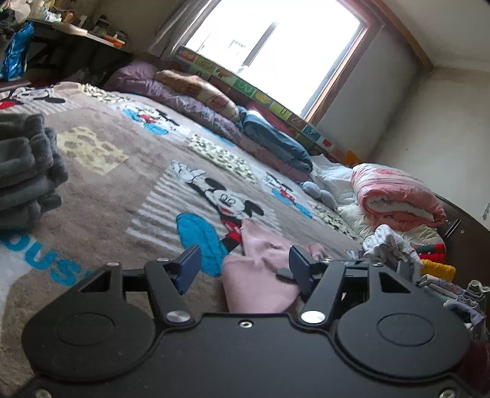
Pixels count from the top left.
Comparing the blue folded blanket at pixel x=273, y=141 with the rolled pink-and-white quilt at pixel x=395, y=196, the nearer to the camera is the rolled pink-and-white quilt.
The Euclidean distance from the blue folded blanket at pixel x=273, y=141 to the rolled pink-and-white quilt at pixel x=395, y=196 measures 31.1 inches.
Physically, the blue folded blanket at pixel x=273, y=141 is about 23.2 inches in length.
From where the picture was taken, the grey-brown Mickey Mouse blanket at pixel x=129, y=190 is about 12.1 inches away.
